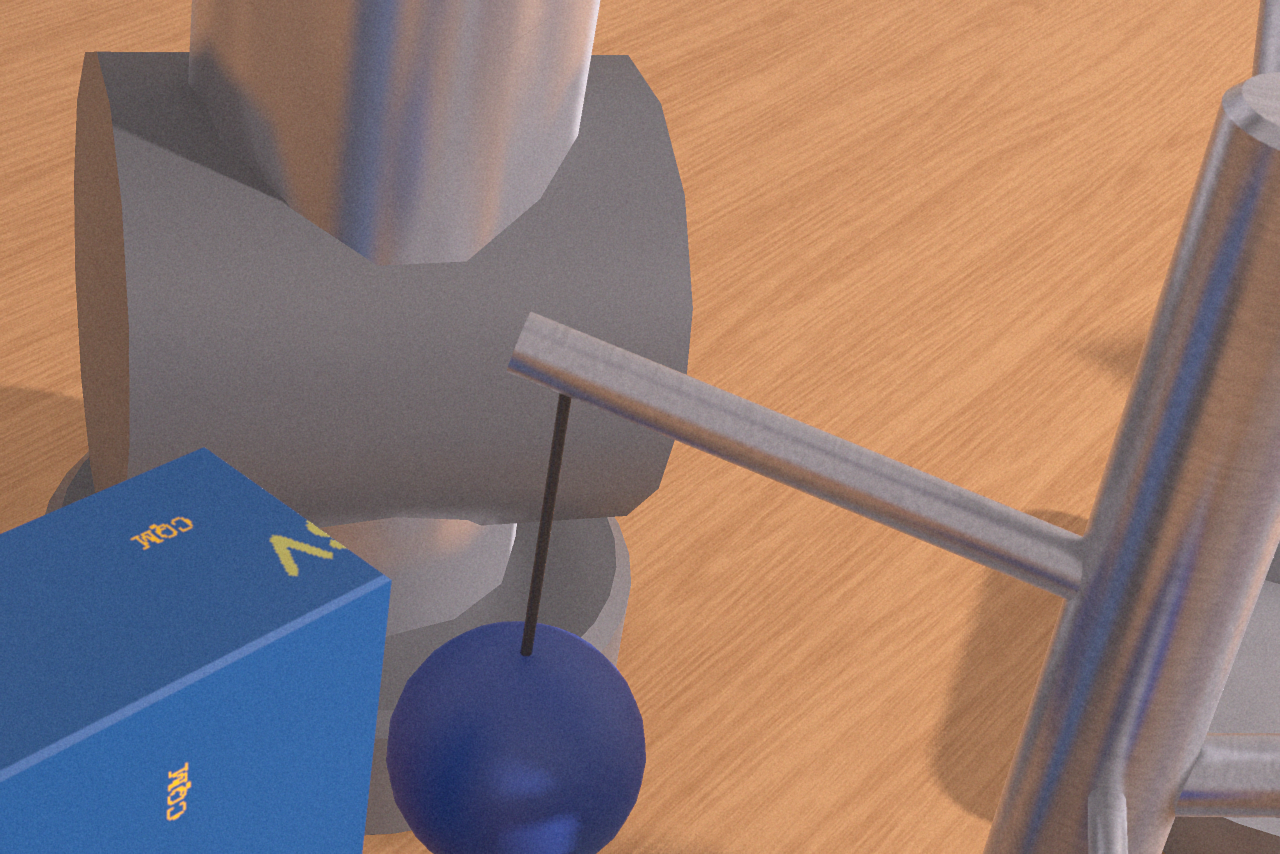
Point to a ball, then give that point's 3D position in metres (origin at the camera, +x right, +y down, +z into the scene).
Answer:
(516, 745), at (-0.019, 0.050, 0.345)

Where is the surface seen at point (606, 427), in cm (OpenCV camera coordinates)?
(-0.7, 0.0, 44.5)

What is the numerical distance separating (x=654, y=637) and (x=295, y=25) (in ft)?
0.669

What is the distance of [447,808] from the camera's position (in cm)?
34.8

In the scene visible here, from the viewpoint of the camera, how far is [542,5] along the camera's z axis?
1.319 feet

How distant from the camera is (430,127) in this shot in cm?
40.5

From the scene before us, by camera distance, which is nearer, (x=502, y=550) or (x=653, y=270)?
(x=653, y=270)

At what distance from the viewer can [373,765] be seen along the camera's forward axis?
456mm

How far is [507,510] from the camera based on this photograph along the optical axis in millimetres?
464

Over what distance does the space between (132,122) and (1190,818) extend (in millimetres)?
274

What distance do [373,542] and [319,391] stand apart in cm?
4.9

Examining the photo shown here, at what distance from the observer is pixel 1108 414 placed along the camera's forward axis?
66.5 centimetres

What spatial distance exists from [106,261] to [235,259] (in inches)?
1.50

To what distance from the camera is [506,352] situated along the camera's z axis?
0.431 m

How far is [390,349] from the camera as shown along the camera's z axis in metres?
0.422

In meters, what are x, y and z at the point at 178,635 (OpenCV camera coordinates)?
(-0.057, 0.026, 0.275)

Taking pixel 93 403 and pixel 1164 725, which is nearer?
pixel 1164 725

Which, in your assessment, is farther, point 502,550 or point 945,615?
point 945,615
